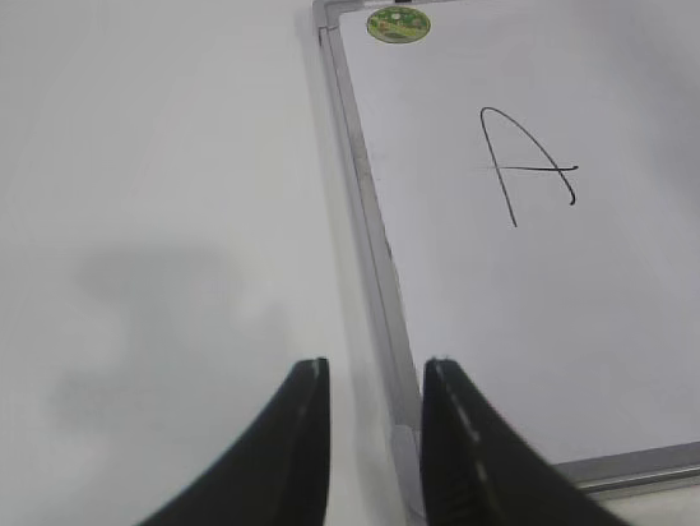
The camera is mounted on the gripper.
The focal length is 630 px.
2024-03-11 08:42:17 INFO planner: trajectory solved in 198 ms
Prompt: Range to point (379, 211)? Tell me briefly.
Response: Around 16.3 inches.

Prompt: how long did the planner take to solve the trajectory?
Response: 198 ms

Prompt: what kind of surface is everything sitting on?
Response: a plain white tabletop

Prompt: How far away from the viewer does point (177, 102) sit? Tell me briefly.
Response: Maybe 19.2 inches.

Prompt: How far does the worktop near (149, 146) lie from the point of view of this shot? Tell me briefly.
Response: Estimated at 18.1 inches.

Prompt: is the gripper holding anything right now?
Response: no, nothing visible

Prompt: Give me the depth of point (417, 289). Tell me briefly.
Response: 14.8 inches.

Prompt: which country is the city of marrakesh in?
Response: morocco

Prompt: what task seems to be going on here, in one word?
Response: writing

